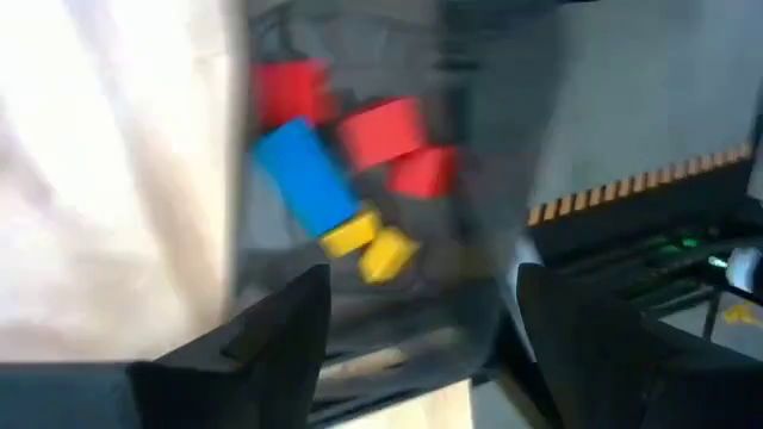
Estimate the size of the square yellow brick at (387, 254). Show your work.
Physical size ≈ 4.2 cm
Endpoints: (367, 282), (403, 233)
Apparent size = sqrt((403 - 367)^2 + (282 - 233)^2) = 61 px
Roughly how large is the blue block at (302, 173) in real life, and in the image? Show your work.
Physical size ≈ 6.4 cm
Endpoints: (275, 131), (336, 225)
Apparent size = sqrt((336 - 275)^2 + (225 - 131)^2) = 112 px
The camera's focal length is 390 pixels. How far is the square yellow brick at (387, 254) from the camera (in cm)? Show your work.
Distance from the camera = focal length * physical size / apparent size = 390 * 4.2 / 61 = 26.9 cm
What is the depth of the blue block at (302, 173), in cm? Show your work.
Distance from the camera = focal length * physical size / apparent size = 390 * 6.4 / 112 = 22.3 cm
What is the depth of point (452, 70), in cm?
23.9
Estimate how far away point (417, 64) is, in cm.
23.1
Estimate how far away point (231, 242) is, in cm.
23.9
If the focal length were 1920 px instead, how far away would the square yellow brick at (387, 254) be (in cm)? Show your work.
Distance from the camera = focal length * physical size / apparent size = 1920 * 4.2 / 61 = 132.2 cm
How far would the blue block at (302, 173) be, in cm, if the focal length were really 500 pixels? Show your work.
Distance from the camera = focal length * physical size / apparent size = 500 * 6.4 / 112 = 28.6 cm
